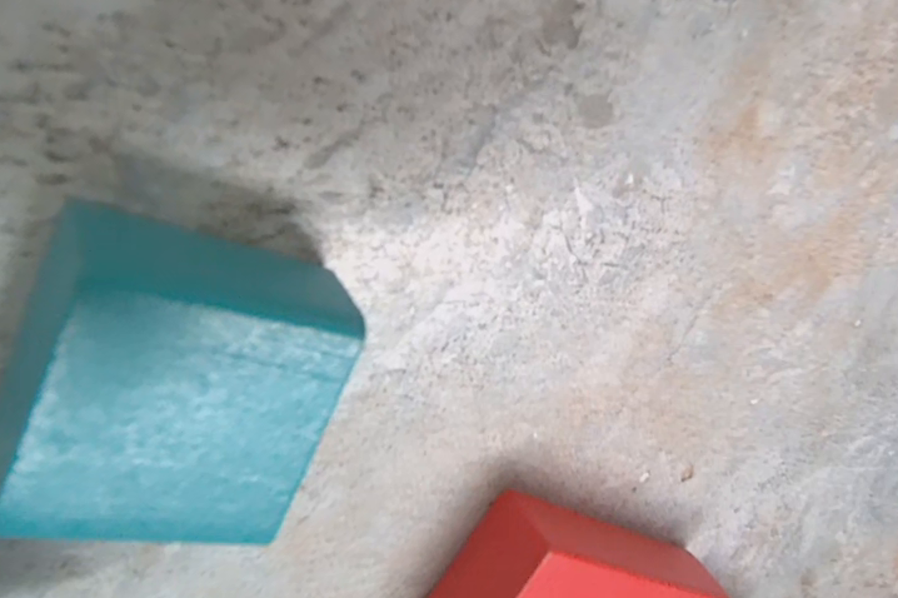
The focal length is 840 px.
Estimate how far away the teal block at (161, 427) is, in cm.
8.4
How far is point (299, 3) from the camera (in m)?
0.088
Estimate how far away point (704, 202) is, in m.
0.133
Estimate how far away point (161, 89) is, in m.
0.084
